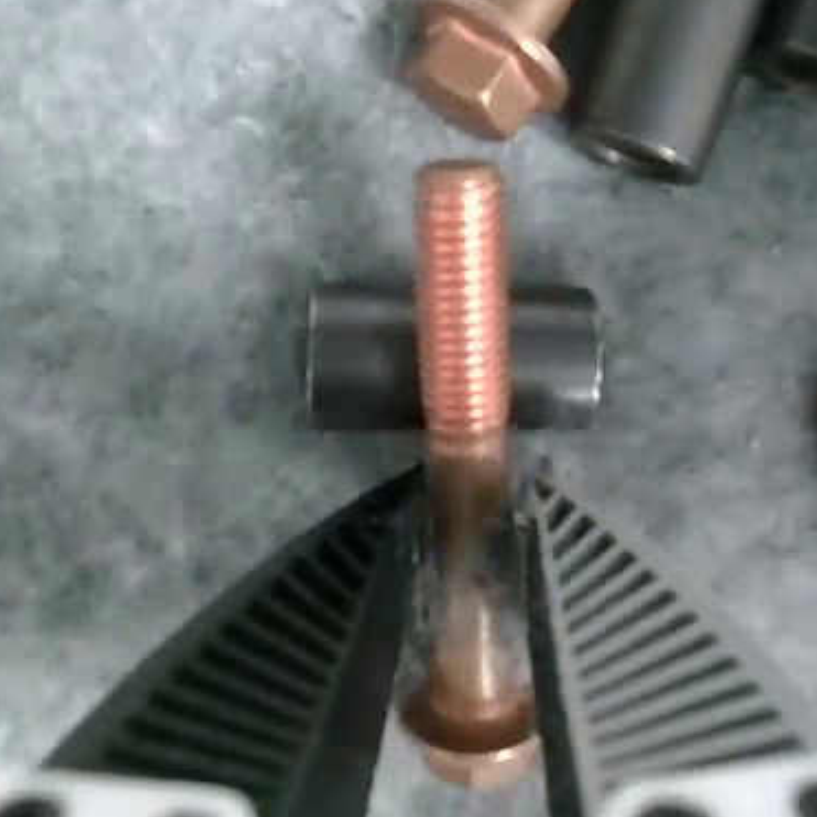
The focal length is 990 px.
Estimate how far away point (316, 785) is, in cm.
8.7
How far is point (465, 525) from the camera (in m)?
0.119
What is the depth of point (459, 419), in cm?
11.6
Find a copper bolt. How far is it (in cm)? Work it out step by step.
Pixel: (472, 710)
Edges: (436, 164), (473, 786)
Span in the image = sqrt((473 - 436)^2 + (786 - 164)^2) = 623 px
Real span: about 7.5 cm
Depth = focal length * real span / span in the image = 990 * 7.5 / 623 = 11.9 cm
